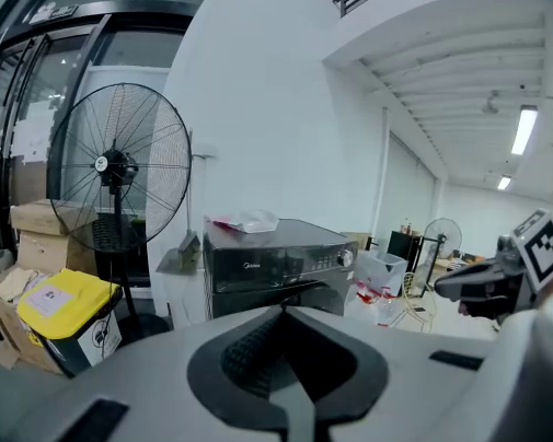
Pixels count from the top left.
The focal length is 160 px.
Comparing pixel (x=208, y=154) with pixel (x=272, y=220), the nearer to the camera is pixel (x=272, y=220).
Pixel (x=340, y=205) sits 65.5in from the camera.
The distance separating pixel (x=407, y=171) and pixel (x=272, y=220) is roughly 135.6in.
